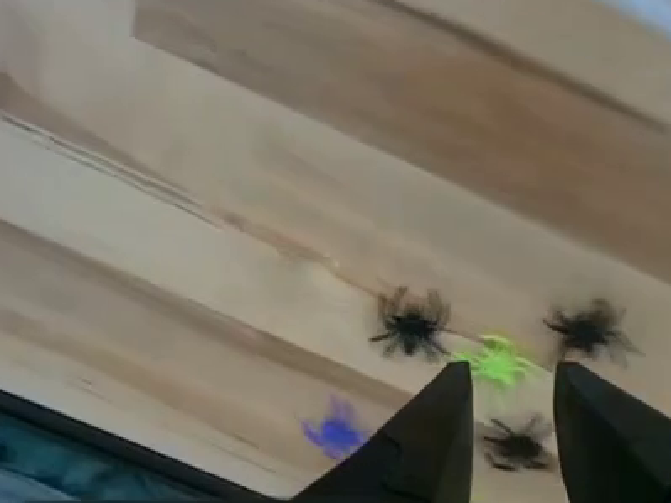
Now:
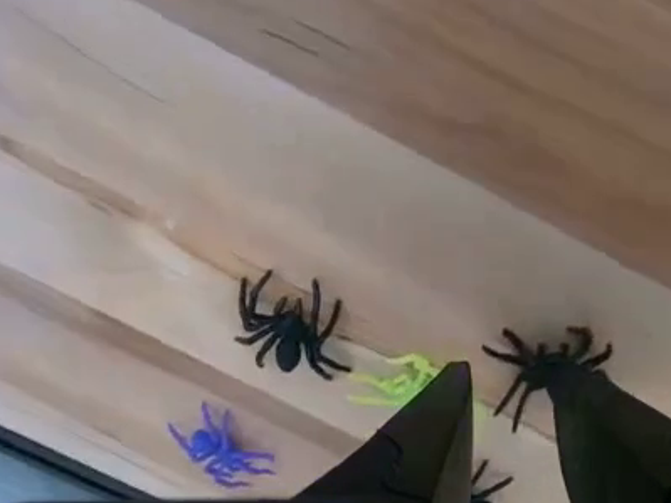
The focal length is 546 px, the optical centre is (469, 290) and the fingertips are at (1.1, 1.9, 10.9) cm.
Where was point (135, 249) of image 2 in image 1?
[306, 283]
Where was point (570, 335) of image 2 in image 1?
[595, 305]
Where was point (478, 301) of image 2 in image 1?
[536, 291]
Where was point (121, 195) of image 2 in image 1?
[306, 247]
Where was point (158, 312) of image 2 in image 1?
[312, 327]
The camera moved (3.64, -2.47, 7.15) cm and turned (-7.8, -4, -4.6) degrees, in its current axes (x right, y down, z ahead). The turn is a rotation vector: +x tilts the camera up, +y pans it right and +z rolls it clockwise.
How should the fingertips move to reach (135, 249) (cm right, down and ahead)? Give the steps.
Match in image 1: (306, 283)
Lens distortion: small
With the camera's turn undone = (306, 283) rotated by (7.8, 4, 4.6) degrees = (349, 197)
Parallax in x = 349 − 135 = 214 px
Pixels from centre = 349 − 469 = -120 px
Depth = (focal length × move right − pixels from centre × move ahead) ÷ parallax = (546 × 3.64 − (-120) × 7.15) ÷ 214 = (1987.44 − (-858)) ÷ 214 = 2845.44 ÷ 214 = 13.3 cm
Right of the camera = (x − centre x) × depth ÷ focal length = (135 − 469) × 13.3 ÷ 546 = -8.1 cm
Down from the camera = (y − centre y) × depth ÷ focal length = (249 − 290) × 13.3 ÷ 546 = -1.0 cm
Offset = (right, down, depth) − fingertips = (-8.1, -1.0, 13.3) − (1.1, 1.9, 10.9) = (-9.2, -2.9, 2.4) cm
Between the fingers? no
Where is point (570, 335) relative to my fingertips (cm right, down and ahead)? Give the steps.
Match in image 1: (595, 305)
Lens distortion: small
With the camera's turn undone = (595, 305) rotated by (7.8, 4, 4.6) degrees = (638, 242)
Parallax in y = 242 − 335 = -93 px
Pixels from centre = 242 − 290 = -48 px
Depth = (focal length × move down − pixels from centre × move ahead) ÷ parallax = (546 × (-2.47) − (-48) × 7.15) ÷ (-93) = (-1348.62 − (-343.2)) ÷ (-93) = -1005.42 ÷ (-93) = 10.8 cm
Right of the camera = (x − centre x) × depth ÷ focal length = (570 − 469) × 10.8 ÷ 546 = 2.0 cm
Down from the camera = (y − centre y) × depth ÷ focal length = (335 − 290) × 10.8 ÷ 546 = 0.9 cm
Offset = (right, down, depth) − fingertips = (2.0, 0.9, 10.8) − (1.1, 1.9, 10.9) = (0.9, -1.0, -0.1) cm
Between the fingers? yes
